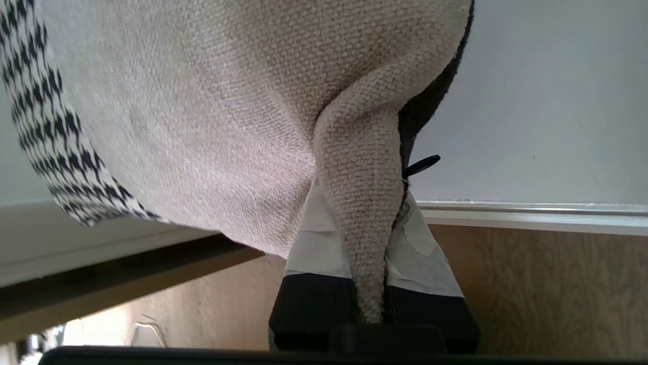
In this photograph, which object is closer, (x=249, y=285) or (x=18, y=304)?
(x=18, y=304)

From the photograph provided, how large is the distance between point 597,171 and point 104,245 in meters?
0.76

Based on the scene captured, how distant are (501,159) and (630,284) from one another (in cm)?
26.9

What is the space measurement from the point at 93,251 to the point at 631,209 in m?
0.79

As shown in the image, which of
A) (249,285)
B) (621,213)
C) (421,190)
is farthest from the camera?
(249,285)

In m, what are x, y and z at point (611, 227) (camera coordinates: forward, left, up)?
(0.448, -0.392, -0.060)

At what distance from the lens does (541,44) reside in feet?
1.53

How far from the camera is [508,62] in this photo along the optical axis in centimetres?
49.6

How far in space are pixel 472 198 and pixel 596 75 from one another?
0.24 metres

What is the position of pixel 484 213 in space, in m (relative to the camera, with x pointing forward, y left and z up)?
(0.551, -0.266, -0.049)

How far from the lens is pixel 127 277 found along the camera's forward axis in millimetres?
703

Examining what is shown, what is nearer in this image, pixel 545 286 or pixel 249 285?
pixel 545 286

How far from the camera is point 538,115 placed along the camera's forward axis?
0.48m

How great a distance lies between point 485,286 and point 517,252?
8.9 cm

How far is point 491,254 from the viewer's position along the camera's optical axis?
2.016 feet

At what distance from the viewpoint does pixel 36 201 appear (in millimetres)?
457

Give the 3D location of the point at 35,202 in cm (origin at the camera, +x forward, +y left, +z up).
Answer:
(45.6, 40.8, -2.6)

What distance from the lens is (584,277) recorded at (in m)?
0.53

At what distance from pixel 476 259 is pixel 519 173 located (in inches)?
8.00

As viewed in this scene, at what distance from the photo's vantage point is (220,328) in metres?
1.26

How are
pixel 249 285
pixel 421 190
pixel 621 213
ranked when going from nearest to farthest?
1. pixel 621 213
2. pixel 421 190
3. pixel 249 285

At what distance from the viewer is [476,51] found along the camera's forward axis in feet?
1.71

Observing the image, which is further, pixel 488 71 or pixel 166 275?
pixel 166 275
